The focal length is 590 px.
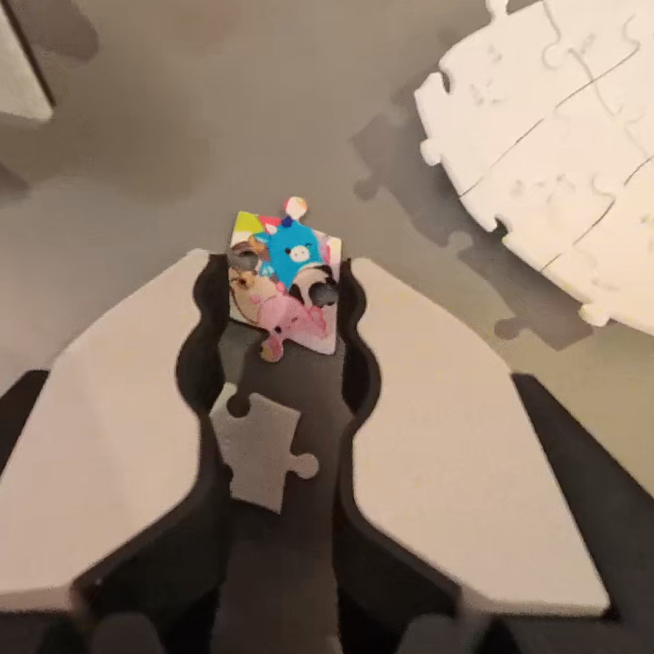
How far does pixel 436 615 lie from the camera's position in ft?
0.223

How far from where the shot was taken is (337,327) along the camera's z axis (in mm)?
130

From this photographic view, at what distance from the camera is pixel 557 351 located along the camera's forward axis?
0.496 feet

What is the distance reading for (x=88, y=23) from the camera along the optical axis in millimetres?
147

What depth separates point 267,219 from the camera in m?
0.143

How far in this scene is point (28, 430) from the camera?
0.259 ft

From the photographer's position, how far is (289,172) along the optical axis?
14.9 cm
